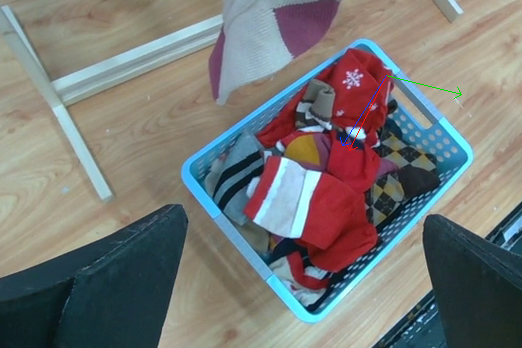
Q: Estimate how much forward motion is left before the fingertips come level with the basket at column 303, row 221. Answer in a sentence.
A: Only counting the approach direction, the basket at column 303, row 221 is forward of the fingertip plane by 147 mm.
